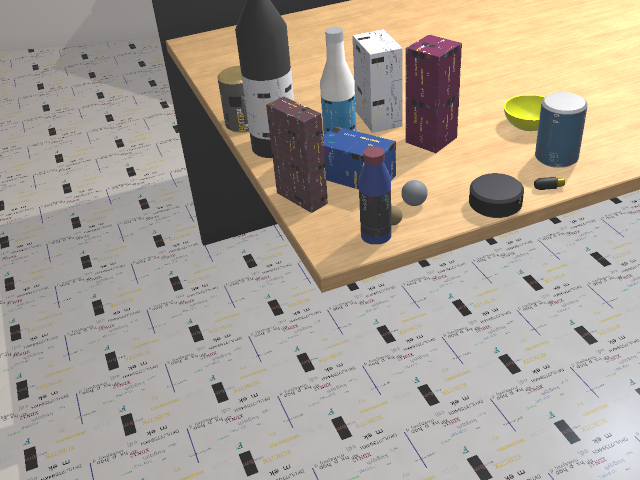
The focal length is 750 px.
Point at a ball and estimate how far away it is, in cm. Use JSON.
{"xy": [414, 193], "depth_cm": 120.5}
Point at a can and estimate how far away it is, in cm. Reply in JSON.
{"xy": [496, 195], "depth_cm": 118.2}
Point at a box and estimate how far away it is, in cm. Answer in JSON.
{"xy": [432, 92], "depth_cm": 129.1}
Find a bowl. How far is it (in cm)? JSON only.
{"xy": [524, 110], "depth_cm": 143.6}
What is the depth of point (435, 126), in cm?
132.5
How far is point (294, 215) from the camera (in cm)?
123.6
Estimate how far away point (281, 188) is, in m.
1.271
